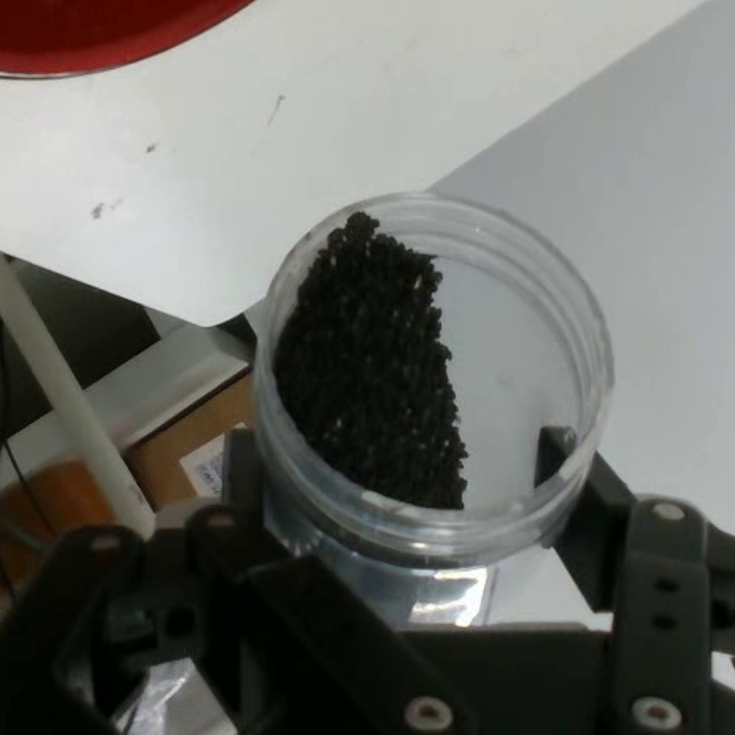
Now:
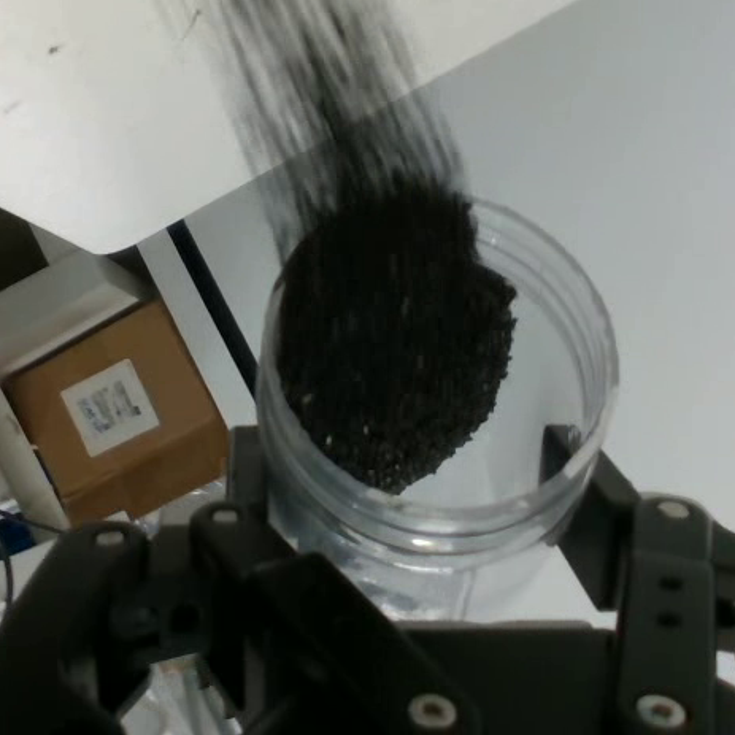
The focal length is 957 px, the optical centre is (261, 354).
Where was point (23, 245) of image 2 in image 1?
[138, 324]
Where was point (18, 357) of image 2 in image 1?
[138, 429]
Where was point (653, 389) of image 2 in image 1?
out of view
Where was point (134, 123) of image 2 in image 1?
[227, 204]
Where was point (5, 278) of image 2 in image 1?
[121, 354]
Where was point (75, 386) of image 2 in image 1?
[193, 453]
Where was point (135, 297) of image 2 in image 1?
[245, 362]
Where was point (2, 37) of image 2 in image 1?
[102, 143]
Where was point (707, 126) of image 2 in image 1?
out of view
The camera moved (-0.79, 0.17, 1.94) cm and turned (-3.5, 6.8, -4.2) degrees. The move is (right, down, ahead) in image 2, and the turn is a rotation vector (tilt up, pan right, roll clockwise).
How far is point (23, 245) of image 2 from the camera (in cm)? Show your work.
Same point in image 1: (138, 324)
Lens distortion: small
Without the rotation = (138, 324) rotated by (3.5, -6.8, 4.2) degrees = (24, 251)
Disparity in y = 251 - 245 = 6 px, too small to triangulate
Depth ≈ 144.2 cm
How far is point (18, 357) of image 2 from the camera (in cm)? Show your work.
Same point in image 1: (138, 429)
Lens distortion: small
Without the rotation = (138, 429) rotated by (3.5, -6.8, 4.2) degrees = (18, 358)
Disparity in y = 358 - 357 = 1 px, too small to triangulate
Depth ≈ 120.4 cm
